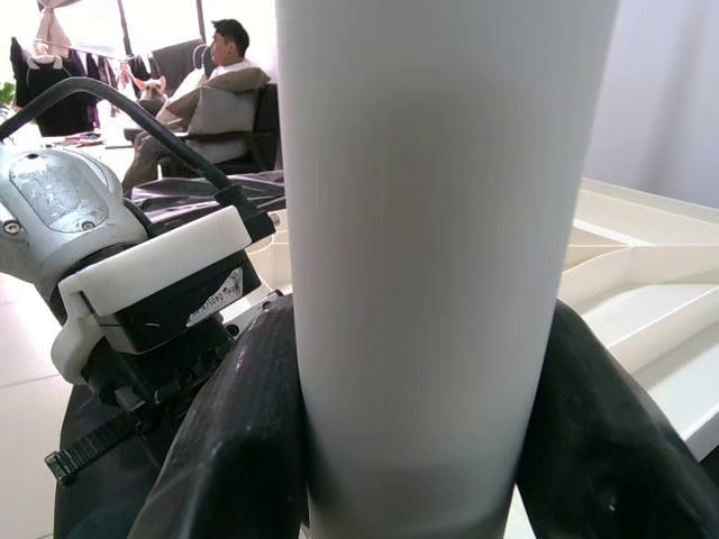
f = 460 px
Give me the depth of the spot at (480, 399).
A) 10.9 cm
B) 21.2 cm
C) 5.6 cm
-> C)
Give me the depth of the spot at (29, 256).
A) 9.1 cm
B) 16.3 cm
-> B)
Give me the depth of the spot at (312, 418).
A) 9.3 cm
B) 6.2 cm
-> B)
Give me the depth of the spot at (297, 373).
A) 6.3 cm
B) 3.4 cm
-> A)
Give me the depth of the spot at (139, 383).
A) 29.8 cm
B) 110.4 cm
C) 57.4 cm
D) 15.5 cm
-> D)
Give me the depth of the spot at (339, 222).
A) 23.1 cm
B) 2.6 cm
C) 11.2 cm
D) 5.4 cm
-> D)
